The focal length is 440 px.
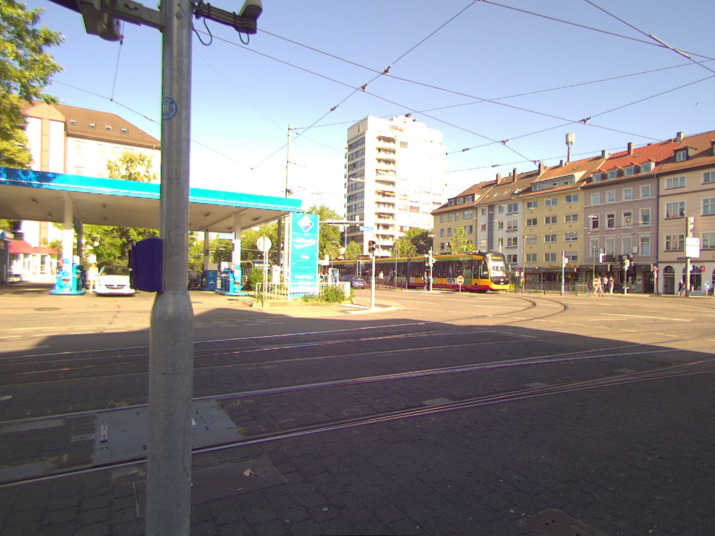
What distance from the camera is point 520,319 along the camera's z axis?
13.1 meters

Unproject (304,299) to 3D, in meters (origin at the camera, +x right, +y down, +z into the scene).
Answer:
(-2.28, 1.32, 18.82)

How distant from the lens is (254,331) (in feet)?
32.6

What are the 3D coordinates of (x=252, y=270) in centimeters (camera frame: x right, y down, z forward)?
(-839, 18, 3527)

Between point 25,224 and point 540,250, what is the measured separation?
67919 millimetres

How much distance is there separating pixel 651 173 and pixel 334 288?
53.1 metres

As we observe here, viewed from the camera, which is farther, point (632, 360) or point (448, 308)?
point (448, 308)

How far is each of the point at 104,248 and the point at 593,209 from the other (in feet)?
201

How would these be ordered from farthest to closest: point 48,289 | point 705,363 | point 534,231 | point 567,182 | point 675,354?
point 534,231 → point 567,182 → point 48,289 → point 675,354 → point 705,363

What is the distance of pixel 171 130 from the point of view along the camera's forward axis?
5.33ft

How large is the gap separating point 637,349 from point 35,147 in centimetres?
5868

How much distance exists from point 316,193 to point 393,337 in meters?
25.4

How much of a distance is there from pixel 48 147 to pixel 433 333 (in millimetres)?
55045

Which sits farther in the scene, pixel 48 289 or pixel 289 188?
pixel 289 188

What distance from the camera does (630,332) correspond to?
10504 mm

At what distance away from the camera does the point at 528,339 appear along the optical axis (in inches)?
355

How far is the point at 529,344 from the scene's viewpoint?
331 inches

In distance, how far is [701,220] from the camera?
1971 inches

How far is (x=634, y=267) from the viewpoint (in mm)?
56457

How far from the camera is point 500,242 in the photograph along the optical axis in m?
76.0

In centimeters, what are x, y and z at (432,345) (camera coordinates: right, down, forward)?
(142, 140, 826)

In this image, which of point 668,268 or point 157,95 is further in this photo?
point 668,268

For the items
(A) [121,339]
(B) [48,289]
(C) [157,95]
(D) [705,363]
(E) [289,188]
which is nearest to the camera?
(C) [157,95]
